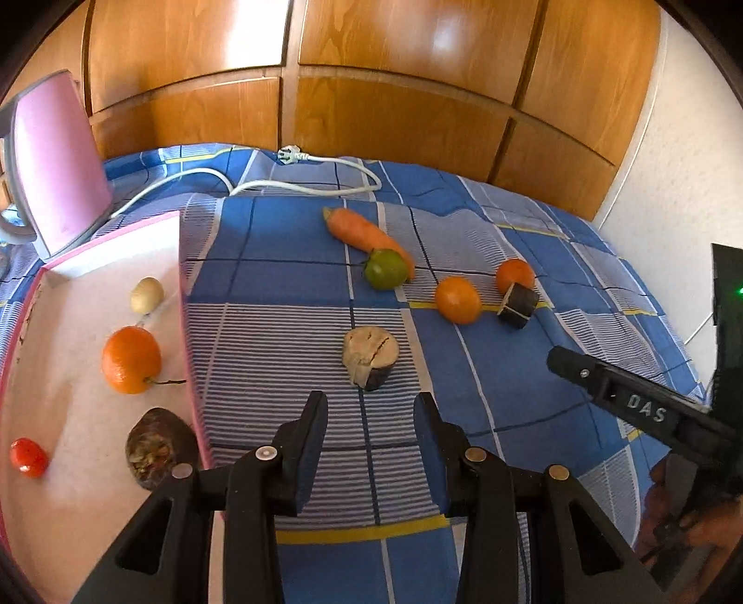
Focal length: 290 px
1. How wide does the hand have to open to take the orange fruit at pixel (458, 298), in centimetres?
roughly 3.9 cm
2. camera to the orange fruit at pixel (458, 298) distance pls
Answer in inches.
roughly 8.0 in
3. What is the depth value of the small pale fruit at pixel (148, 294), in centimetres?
roughly 15.4 cm
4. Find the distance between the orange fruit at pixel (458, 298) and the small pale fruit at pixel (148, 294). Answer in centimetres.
roughly 22.4 cm
